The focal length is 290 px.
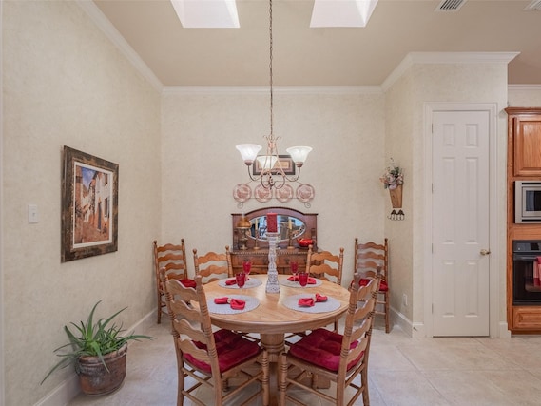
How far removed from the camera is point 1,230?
160 cm

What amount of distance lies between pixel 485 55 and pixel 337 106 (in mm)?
1641

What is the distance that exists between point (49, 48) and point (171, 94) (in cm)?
202

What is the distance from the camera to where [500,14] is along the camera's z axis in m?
2.47

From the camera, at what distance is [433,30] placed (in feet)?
8.83

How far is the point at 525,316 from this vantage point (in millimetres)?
3078

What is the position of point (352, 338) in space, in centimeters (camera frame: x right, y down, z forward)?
(46, 76, 164)

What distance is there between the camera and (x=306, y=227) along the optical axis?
390 centimetres

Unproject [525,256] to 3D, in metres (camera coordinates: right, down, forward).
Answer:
(2.67, 0.56, 3.06)

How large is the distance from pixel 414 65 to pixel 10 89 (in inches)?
136

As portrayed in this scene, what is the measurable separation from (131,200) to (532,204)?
4233mm

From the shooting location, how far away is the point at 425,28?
2644 millimetres

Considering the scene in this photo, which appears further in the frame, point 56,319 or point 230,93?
point 230,93

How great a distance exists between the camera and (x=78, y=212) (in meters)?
2.21

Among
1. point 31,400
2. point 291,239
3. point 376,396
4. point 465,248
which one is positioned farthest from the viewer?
point 291,239

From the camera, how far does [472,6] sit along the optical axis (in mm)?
2364

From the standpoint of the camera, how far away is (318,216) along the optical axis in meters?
3.93

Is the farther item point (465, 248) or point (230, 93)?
point (230, 93)

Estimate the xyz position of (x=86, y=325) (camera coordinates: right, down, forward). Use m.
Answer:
(-1.45, 0.97, 2.33)

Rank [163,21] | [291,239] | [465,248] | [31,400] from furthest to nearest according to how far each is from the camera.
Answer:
[291,239], [465,248], [163,21], [31,400]

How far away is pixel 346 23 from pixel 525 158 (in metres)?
2.35

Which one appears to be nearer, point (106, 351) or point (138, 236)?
point (106, 351)

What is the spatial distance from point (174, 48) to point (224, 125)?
1162 mm
